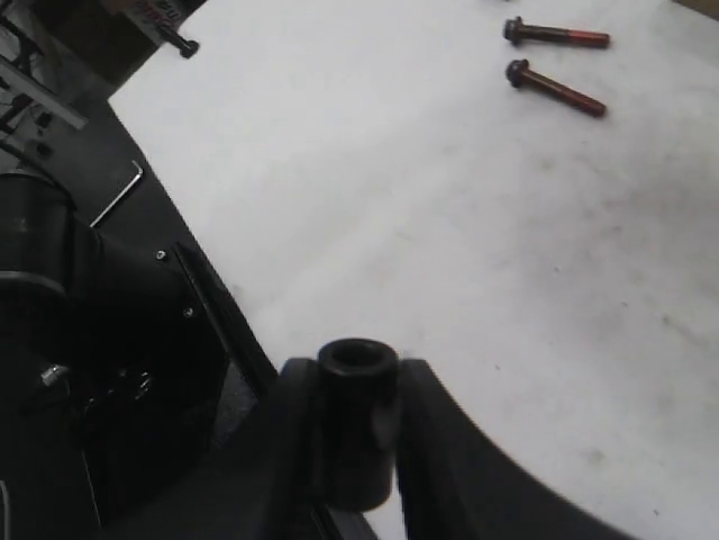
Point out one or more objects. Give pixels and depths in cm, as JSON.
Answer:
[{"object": "sleeve", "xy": [357, 432], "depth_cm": 10.7}]

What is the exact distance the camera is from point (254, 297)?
1.415ft

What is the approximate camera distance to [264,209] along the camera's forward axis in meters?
0.467

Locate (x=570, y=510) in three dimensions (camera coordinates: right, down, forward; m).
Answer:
(0.025, 0.032, 0.067)

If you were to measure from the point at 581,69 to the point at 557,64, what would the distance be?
18mm

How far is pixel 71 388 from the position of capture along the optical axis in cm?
46.1

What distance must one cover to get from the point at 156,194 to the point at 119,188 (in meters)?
0.057

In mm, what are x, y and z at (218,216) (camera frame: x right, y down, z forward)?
(-127, -26, 489)

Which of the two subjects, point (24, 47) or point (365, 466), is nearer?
point (365, 466)

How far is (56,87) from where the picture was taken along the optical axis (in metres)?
2.459

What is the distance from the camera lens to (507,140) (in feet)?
1.280

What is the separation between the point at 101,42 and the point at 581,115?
7.316 ft

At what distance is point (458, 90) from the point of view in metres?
0.427

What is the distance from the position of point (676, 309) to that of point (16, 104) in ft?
9.722

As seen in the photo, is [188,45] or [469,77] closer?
[469,77]

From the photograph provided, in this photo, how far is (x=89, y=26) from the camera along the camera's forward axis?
209.8 centimetres

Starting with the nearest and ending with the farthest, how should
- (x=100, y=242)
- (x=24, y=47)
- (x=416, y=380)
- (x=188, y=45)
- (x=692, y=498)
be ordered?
1. (x=416, y=380)
2. (x=692, y=498)
3. (x=100, y=242)
4. (x=188, y=45)
5. (x=24, y=47)

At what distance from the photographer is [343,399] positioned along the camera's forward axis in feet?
0.345
